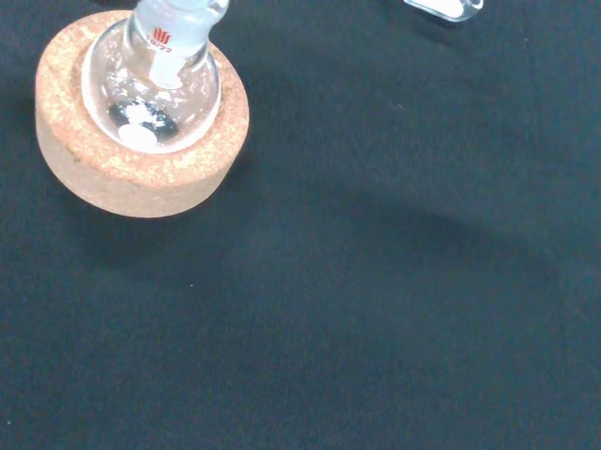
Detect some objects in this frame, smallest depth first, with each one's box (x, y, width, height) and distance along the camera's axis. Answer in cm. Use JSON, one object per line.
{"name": "cork ring stand", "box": [36, 10, 213, 208], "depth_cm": 19.9}
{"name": "clear glass flask", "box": [82, 0, 147, 154], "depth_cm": 20.2}

